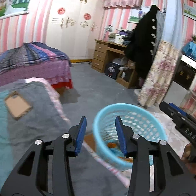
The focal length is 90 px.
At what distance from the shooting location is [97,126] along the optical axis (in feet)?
0.797

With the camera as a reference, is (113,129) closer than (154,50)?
Yes

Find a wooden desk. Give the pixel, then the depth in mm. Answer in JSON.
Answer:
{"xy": [108, 55], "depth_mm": 1869}

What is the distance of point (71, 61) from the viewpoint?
2.339m

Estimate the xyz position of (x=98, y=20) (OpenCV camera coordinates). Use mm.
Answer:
(0, -2240, 2037)

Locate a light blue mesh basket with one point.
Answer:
(145, 117)

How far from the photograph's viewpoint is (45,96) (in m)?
0.300

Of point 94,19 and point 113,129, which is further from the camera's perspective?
point 94,19

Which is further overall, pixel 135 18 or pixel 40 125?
pixel 135 18

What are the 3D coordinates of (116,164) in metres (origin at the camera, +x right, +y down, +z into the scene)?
(0.041, 0.156, 0.175)

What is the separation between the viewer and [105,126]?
0.364m

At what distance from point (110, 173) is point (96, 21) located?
3.010 m

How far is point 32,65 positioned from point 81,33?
1944mm

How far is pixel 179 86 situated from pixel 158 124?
55.39 inches

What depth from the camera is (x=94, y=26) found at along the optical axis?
2082 mm

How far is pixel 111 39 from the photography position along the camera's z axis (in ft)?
6.420

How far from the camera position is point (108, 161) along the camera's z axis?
0.188 m

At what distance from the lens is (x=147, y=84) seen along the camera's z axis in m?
1.070

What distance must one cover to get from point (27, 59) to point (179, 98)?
7.084ft
